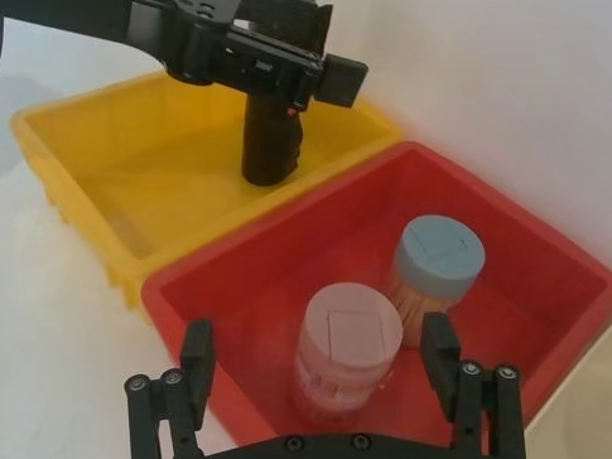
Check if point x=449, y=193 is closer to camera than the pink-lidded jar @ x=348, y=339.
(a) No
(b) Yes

(a)

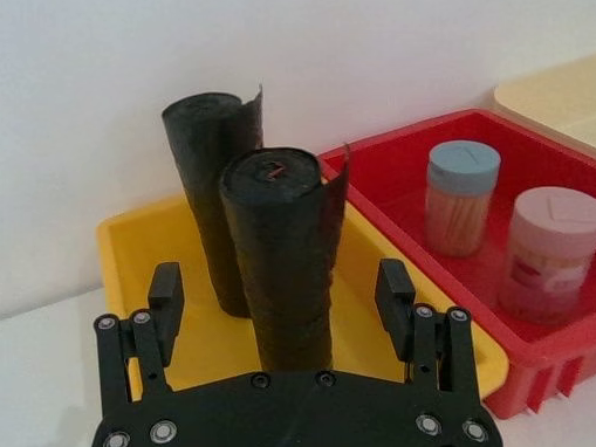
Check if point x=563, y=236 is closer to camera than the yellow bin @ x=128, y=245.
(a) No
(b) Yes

(b)

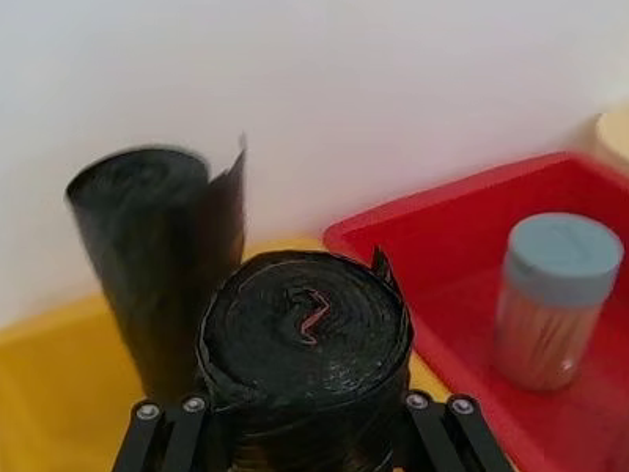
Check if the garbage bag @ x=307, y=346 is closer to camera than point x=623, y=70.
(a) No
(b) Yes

(b)

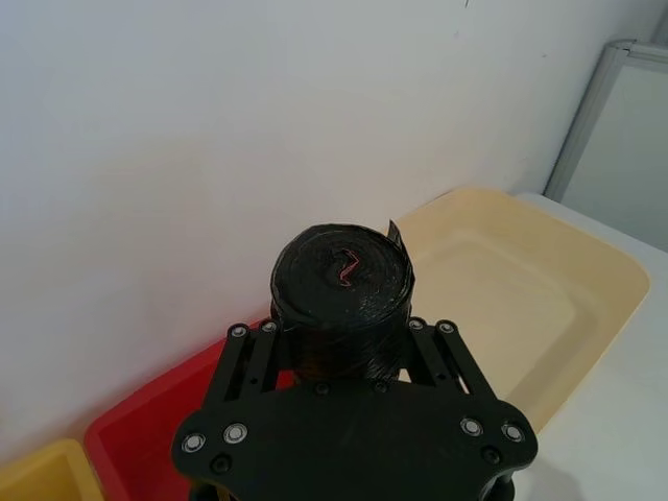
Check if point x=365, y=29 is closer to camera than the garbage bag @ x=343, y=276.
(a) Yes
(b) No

(b)

